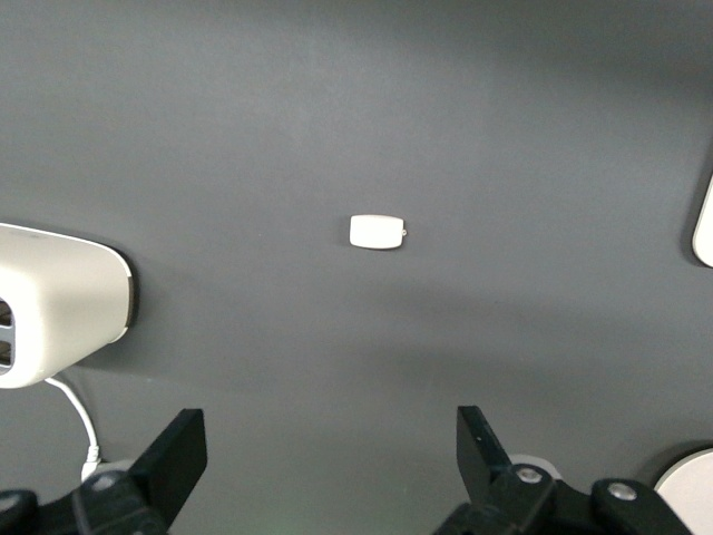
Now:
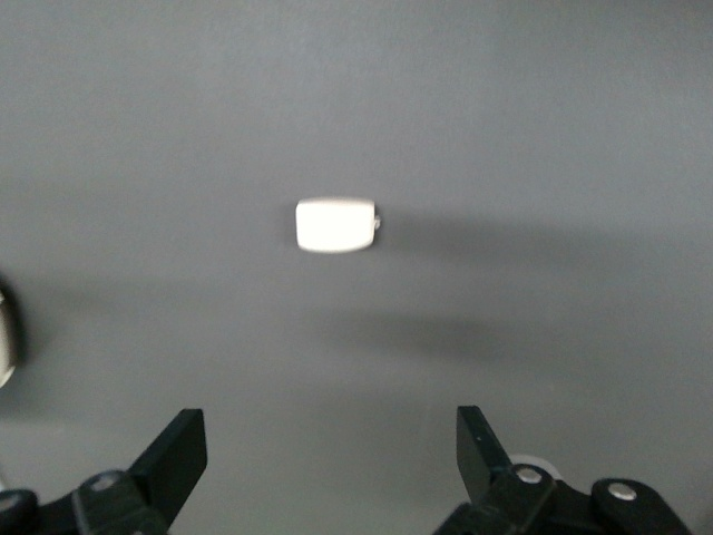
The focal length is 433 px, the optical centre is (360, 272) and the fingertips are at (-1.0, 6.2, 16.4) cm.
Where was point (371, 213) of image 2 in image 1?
[401, 226]
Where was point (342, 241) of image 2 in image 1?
[381, 242]
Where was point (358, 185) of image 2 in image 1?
[393, 207]
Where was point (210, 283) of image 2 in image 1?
[282, 268]
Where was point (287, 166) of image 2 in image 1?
[346, 191]
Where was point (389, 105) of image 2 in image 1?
[417, 156]
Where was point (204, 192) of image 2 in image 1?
[286, 205]
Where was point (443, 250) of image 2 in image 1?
[449, 254]
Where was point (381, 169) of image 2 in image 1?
[409, 197]
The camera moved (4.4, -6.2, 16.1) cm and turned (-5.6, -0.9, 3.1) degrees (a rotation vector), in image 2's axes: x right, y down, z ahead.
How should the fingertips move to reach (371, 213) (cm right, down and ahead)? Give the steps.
In image 1: (401, 226)
Lens distortion: small
Corrected for the turn = (401, 226) rotated by (5.6, 0.9, -3.1) degrees = (405, 180)
Parallax in x = 405 − 371 = 34 px
Pixels from centre = 405 − 360 = 45 px
Depth = (focal length × move right − pixels from centre × move ahead) ÷ parallax = (433 × 4.4 − 45 × 16.1) ÷ 34 = (1905.2 − 724.5) ÷ 34 = 1180.7 ÷ 34 = 34.7 cm
Right of the camera = (x − centre x) × depth ÷ focal length = (371 − 360) × 34.7 ÷ 433 = 0.9 cm
Down from the camera = (y − centre y) × depth ÷ focal length = (213 − 272) × 34.7 ÷ 433 = -4.7 cm
Offset = (right, down, depth) − fingertips = (0.9, -4.7, 34.7) − (-1.0, 6.2, 16.4) = (1.9, -10.9, 18.3) cm
Would the fingertips close on that exact spot? no
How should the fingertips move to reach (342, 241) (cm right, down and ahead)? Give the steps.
In image 1: (381, 242)
Lens distortion: small
Corrected for the turn = (381, 242) rotated by (5.6, 0.9, -3.1) degrees = (385, 198)
Parallax in x = 385 − 342 = 43 px
Pixels from centre = 385 − 360 = 25 px
Depth = (focal length × move right − pixels from centre × move ahead) ÷ parallax = (433 × 4.4 − 25 × 16.1) ÷ 43 = (1905.2 − 402.5) ÷ 43 = 1502.7 ÷ 43 = 34.9 cm
Right of the camera = (x − centre x) × depth ÷ focal length = (342 − 360) × 34.9 ÷ 433 = -1.5 cm
Down from the camera = (y − centre y) × depth ÷ focal length = (241 − 272) × 34.9 ÷ 433 = -2.5 cm
Offset = (right, down, depth) − fingertips = (-1.5, -2.5, 34.9) − (-1.0, 6.2, 16.4) = (-0.5, -8.7, 18.5) cm
Would the fingertips close on that exact spot? no
